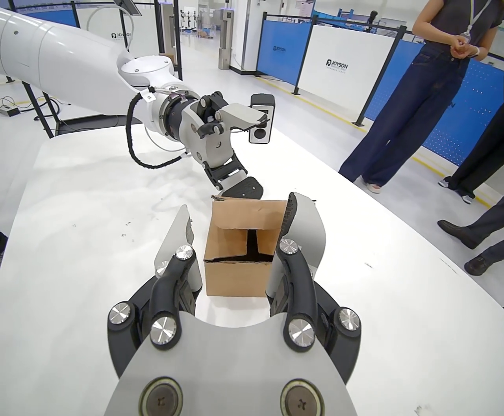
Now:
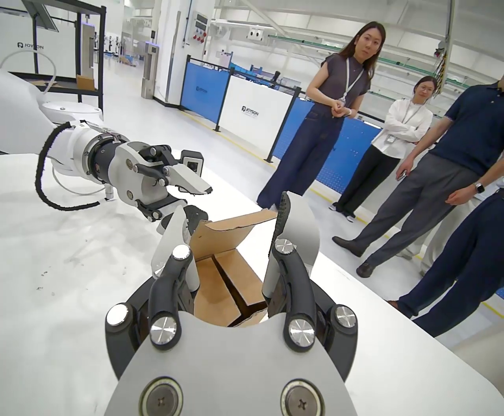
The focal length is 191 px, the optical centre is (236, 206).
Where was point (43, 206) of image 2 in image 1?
[135, 166]
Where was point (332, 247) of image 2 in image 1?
[436, 233]
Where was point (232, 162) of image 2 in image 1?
[311, 128]
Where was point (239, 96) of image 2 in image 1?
[324, 48]
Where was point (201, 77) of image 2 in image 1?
[278, 34]
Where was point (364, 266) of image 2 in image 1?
[476, 261]
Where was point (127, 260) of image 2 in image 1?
[195, 218]
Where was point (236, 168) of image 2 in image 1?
[316, 135]
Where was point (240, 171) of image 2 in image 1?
[320, 137]
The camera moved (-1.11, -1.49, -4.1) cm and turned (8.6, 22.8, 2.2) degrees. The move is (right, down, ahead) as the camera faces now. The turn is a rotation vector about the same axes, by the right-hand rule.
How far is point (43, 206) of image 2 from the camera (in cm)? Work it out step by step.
Match in image 1: (135, 166)
Lens distortion: small
Corrected for the turn = (135, 166) rotated by (-8.6, -22.8, -2.2) degrees = (6, 193)
Disparity in x = 6 - 43 = -37 px
Pixels from centre = 6 - 236 = -230 px
Depth = (focal length * move right - pixels from centre * move ahead) / disparity = (191 * (-1.11) - (-230) * (-4.1)) / (-37) = (-212.01 - 943) / (-37) = -1155.01 / (-37) = 31.2 cm
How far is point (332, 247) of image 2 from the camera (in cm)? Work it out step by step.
Match in image 1: (436, 233)
Lens distortion: too large to triangulate
Depth by eye ~ 167.3 cm
